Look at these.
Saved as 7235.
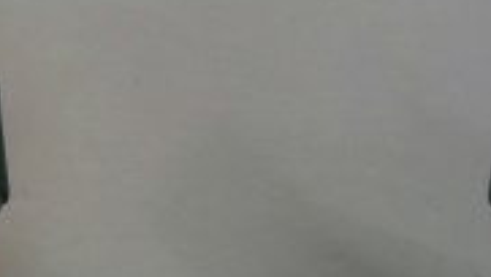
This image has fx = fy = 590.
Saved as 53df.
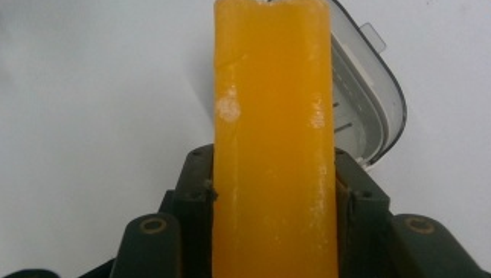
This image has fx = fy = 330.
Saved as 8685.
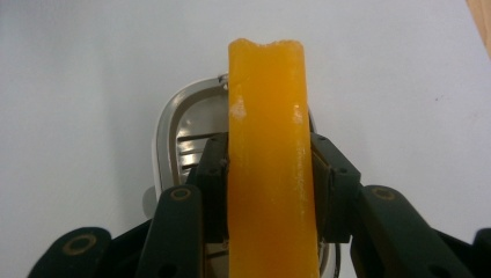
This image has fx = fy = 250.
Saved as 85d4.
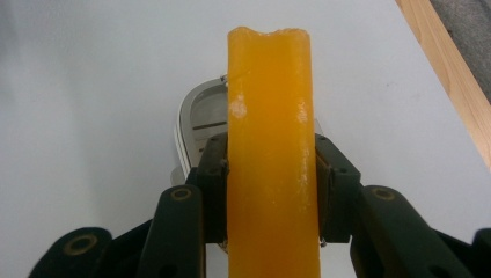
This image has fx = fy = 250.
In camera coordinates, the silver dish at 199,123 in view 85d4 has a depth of one hundred sixty-eight millimetres.
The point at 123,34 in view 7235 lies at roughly one hundred fifty-nine millimetres from the camera.
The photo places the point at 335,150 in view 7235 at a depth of one hundred forty-eight millimetres.
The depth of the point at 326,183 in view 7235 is one hundred forty-four millimetres.
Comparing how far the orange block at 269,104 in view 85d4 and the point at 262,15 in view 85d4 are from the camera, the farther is the point at 262,15 in view 85d4.
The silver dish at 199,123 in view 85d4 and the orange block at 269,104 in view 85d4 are ninety-six millimetres apart.
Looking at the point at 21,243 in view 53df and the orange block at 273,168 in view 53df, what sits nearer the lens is the orange block at 273,168 in view 53df.
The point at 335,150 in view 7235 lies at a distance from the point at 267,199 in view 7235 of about twenty-one millimetres.
